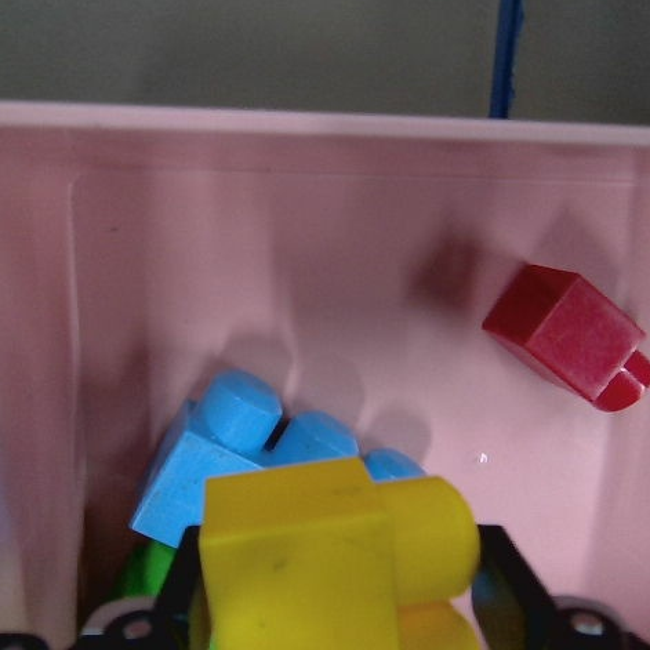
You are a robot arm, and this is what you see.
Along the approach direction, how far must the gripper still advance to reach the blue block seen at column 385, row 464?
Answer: Approximately 6.9 centimeters.
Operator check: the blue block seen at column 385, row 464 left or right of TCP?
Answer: Right.
